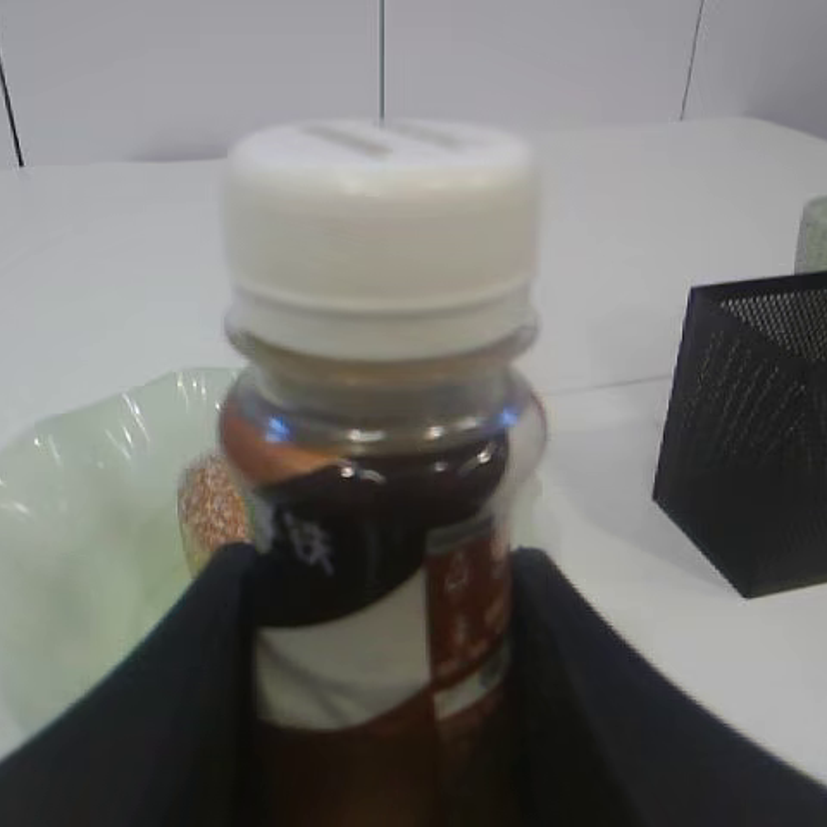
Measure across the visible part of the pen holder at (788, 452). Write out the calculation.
Real size ≈ 12.7 cm
Opposite edges: (784, 278), (784, 588)
Size in the image = 588 − 278 = 310 px
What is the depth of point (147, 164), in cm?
92.5
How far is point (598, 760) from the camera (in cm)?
7.3
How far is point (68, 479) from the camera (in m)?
0.349
